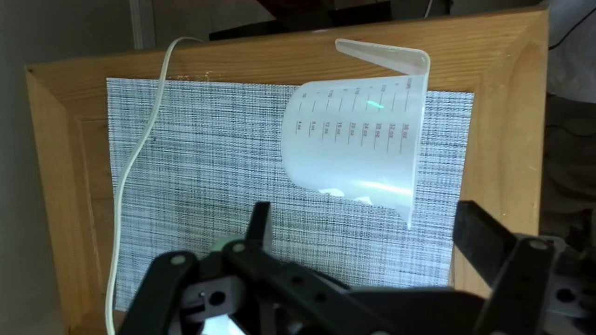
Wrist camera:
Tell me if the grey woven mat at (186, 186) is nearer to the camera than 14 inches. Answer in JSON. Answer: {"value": false}
